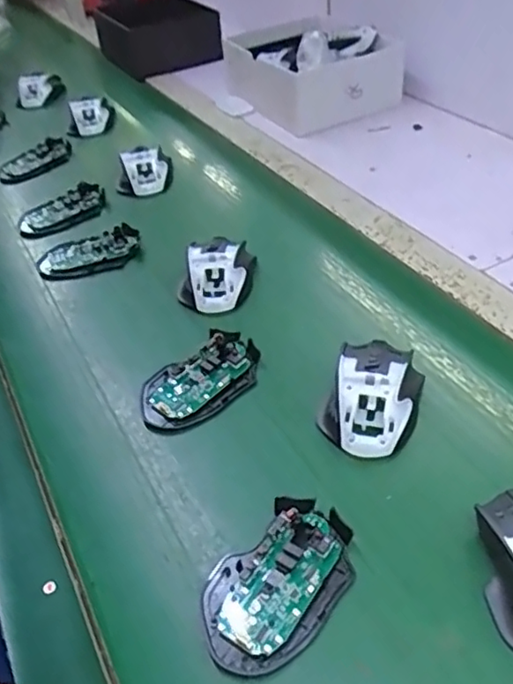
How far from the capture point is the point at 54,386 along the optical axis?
0.56m

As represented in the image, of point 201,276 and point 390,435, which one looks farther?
point 201,276

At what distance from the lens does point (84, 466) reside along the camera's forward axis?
1.601 ft

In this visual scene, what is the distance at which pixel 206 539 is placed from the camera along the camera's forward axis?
0.43 meters

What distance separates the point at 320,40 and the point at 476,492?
708mm

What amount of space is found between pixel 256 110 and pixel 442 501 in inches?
28.87

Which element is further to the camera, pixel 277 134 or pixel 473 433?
pixel 277 134

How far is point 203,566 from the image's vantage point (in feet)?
1.34

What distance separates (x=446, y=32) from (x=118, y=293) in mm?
650

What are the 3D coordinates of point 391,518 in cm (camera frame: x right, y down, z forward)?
(9.2, 12.0, 42.4)

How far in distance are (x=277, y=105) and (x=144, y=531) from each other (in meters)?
0.72

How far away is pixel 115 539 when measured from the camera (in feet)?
1.42

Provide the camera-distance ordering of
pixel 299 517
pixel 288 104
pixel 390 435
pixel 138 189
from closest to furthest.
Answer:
pixel 299 517, pixel 390 435, pixel 138 189, pixel 288 104

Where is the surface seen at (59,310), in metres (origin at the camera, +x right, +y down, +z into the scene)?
(-0.205, -0.032, 0.644)

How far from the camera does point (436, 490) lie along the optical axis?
1.449 feet

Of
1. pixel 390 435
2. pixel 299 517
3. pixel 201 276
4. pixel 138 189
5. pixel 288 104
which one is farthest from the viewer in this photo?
pixel 288 104

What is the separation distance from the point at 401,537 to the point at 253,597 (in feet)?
0.35

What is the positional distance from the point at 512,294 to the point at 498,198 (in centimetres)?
19.5

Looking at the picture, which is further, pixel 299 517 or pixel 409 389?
pixel 409 389

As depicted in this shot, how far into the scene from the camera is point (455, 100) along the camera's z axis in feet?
3.19

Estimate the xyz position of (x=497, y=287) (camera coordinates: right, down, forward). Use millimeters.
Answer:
(232, -52, 606)

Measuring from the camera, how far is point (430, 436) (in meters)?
0.48

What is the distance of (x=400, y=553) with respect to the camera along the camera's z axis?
40.5 centimetres
